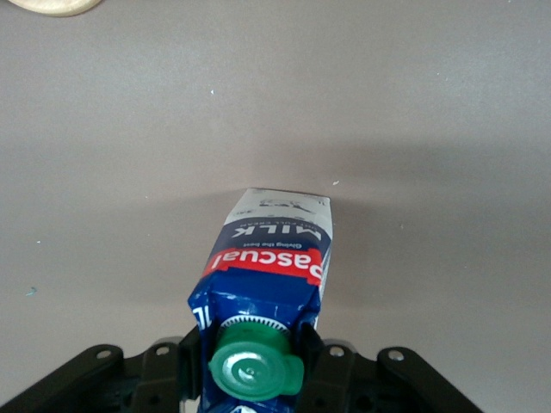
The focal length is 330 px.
range to the spot at column 522, row 15 (m) = 0.264
the carton located at column 268, row 268 vs the spot at column 48, row 397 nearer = spot at column 48, row 397
the spot at column 356, row 133 depth (m) = 0.292
